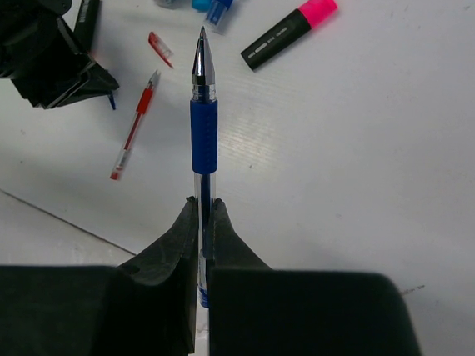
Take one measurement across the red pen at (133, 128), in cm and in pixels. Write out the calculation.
Real size ≈ 13.7 cm
Edges: (114, 179), (156, 71)
Apparent size = √((156 − 114)² + (179 − 71)²) = 116 px
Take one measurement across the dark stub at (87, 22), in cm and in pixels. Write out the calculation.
Real size ≈ 2.5 cm
Edges: (76, 20), (96, 25)
Apparent size = √((96 − 76)² + (25 − 20)²) = 21 px
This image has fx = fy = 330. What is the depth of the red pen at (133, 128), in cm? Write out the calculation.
Distance from the camera = focal length × real size / apparent size = 330 × 13.7 / 116 = 39.0 cm
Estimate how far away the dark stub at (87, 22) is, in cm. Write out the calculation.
Distance from the camera = focal length × real size / apparent size = 330 × 2.5 / 21 = 39.3 cm
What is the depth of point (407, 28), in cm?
31.6
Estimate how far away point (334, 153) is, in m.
0.325
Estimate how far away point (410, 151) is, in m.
0.306
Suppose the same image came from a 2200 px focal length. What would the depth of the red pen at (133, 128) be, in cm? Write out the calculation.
Distance from the camera = focal length × real size / apparent size = 2200 × 13.7 / 116 = 259.8 cm
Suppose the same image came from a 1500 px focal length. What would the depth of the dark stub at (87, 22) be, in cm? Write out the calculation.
Distance from the camera = focal length × real size / apparent size = 1500 × 2.5 / 21 = 178.6 cm
